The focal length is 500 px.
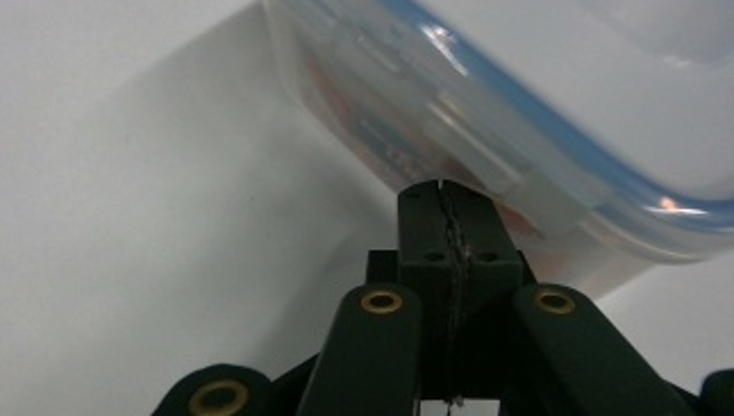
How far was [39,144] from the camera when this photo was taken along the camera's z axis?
5.62 inches

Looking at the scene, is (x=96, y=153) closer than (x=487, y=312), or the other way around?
(x=487, y=312)

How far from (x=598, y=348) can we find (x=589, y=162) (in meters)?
0.033

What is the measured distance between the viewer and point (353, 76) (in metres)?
0.098

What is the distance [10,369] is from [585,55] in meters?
0.187

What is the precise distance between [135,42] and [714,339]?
190mm

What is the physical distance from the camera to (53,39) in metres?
0.161

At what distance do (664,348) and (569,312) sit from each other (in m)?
0.074

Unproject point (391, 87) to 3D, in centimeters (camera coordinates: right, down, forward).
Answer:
(0.5, -2.2, 8.9)

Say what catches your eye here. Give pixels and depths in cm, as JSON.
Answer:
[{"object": "box", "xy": [594, 60], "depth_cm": 16.5}]

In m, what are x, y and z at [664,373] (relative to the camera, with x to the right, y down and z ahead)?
(0.073, 0.040, 0.116)

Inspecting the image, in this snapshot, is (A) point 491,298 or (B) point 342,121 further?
(B) point 342,121

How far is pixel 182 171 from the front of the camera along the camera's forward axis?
0.459 ft

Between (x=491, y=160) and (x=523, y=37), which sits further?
(x=523, y=37)

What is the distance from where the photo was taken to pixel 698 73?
164mm

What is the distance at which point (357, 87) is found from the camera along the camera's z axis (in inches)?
3.99

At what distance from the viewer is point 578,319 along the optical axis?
6.6 centimetres

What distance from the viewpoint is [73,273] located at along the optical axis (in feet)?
0.412
